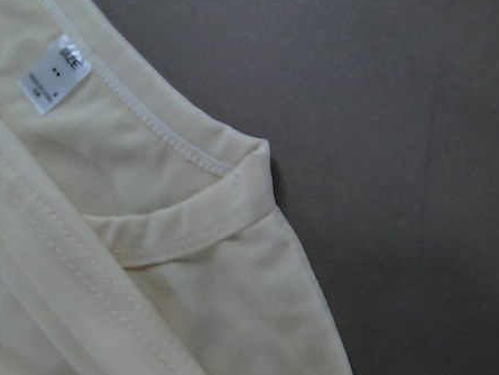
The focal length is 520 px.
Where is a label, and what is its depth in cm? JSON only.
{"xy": [61, 69], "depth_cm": 19.1}
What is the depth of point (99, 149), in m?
0.18
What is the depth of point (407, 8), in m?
0.16
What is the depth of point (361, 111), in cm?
16.1
